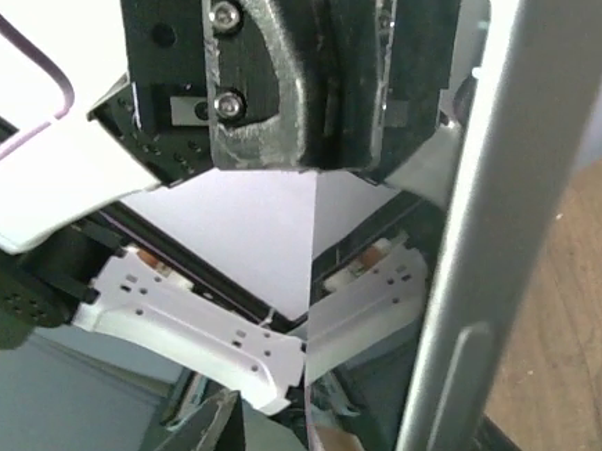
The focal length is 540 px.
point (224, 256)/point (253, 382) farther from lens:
Point (224, 256).
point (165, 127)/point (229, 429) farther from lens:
Point (165, 127).
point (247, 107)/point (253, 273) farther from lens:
Point (253, 273).
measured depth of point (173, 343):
0.466 metres.
